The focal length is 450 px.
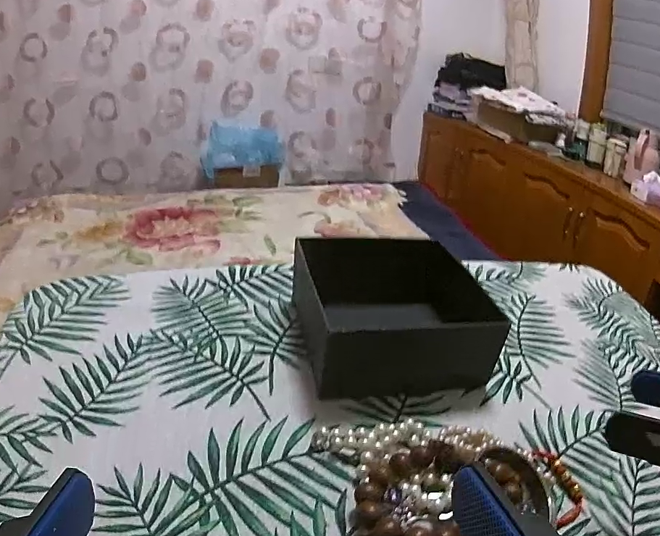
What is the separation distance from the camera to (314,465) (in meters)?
0.23

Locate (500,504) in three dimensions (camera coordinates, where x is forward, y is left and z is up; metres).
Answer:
(0.085, -0.040, -0.051)

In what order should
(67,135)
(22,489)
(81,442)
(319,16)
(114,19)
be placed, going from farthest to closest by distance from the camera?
(319,16)
(67,135)
(114,19)
(81,442)
(22,489)

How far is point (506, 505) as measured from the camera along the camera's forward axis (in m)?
0.08

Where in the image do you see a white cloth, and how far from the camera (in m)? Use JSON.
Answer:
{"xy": [159, 432], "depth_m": 0.237}

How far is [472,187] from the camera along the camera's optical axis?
1995 millimetres

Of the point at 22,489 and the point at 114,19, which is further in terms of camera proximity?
the point at 114,19

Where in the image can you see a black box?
(393, 316)

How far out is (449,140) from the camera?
214.2 cm

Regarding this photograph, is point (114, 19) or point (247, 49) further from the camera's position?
point (247, 49)

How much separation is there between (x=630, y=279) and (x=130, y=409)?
147.7 cm

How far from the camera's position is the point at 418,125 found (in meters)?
2.34

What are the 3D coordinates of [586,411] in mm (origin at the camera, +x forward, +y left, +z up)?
(289, -201, -99)

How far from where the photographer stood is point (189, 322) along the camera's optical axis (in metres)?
0.34

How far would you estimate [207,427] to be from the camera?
0.24 m

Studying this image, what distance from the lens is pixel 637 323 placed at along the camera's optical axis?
41.9 centimetres

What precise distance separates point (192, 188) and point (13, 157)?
91.5 cm

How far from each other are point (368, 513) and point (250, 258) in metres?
0.90

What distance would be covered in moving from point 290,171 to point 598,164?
1455 millimetres
